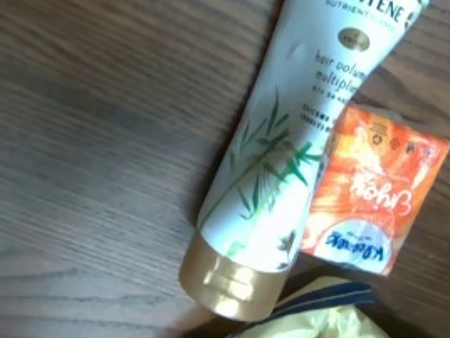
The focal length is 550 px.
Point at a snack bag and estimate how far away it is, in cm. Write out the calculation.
Position in the image: (388, 158)
Opposite edges: (339, 263), (398, 122)
Size in the image = sqrt((398 - 339)^2 + (263 - 122)^2) = 153 px
Real size: about 7.4 cm
Distance = focal length * real size / size in the image = 550 * 7.4 / 153 = 26.6 cm
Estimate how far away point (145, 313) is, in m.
0.296
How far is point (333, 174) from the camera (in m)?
0.247
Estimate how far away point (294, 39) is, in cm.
22.3
